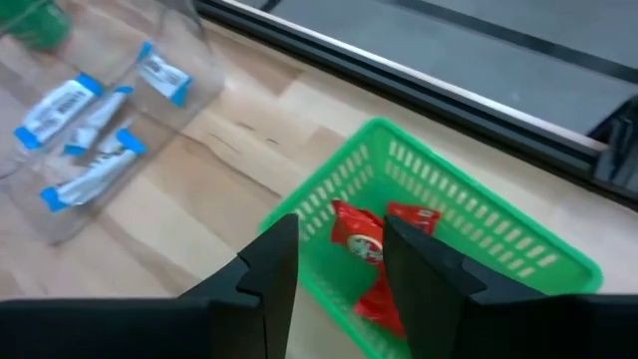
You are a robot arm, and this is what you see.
Operator: Which one's further back, the point at (405, 187) or the point at (103, 206)? Answer in a sentence.
Robot: The point at (103, 206) is further.
Operator: The point at (195, 142) or the point at (408, 47): which one is nearer the camera? Answer in a sentence.
Robot: The point at (195, 142) is closer to the camera.
Operator: Tell me the distance from the viewpoint to the point at (78, 167). In cm, please. Tell me briefly.
Robot: 31.6 cm or so.
Operator: Depth of the point at (57, 104) from the viewer? In cm, please. Answer in a sentence.
Robot: That's 33.4 cm.
Operator: How far from the camera would you say the point at (105, 181) is? In cm, please. Answer in a sentence.
Robot: It's roughly 29.1 cm from the lens.
Operator: I'd like to know the distance between the point at (408, 47) and the point at (105, 181). In cm, please. Answer in a sentence.
Robot: That's roughly 133.2 cm.
